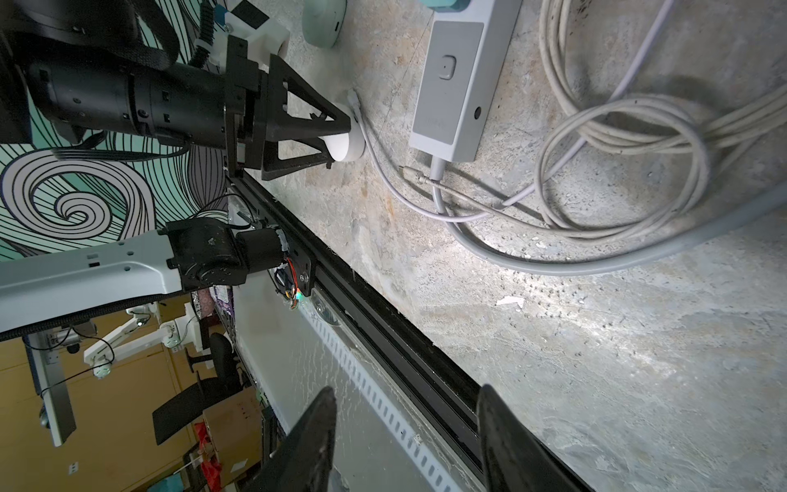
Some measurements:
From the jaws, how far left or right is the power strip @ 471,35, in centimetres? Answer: Right by 4.1 cm.
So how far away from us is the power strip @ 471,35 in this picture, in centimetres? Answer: 16.7 cm.
